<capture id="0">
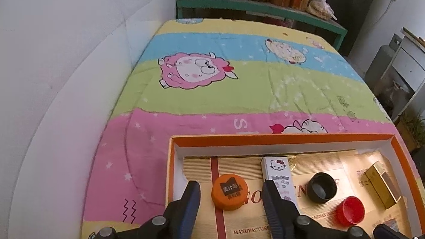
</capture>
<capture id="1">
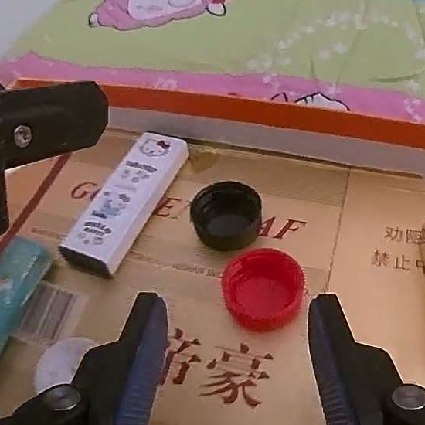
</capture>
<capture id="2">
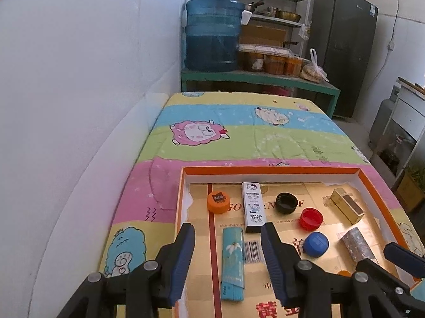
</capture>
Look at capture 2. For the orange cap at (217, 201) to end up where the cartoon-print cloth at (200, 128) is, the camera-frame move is 1.9 in to the left, 5.4 in up and 6.5 in forward.
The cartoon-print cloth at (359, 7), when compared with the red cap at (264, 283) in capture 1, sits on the right.
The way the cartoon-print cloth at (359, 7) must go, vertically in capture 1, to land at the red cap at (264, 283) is down.
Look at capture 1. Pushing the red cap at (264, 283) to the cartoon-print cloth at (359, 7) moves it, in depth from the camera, farther
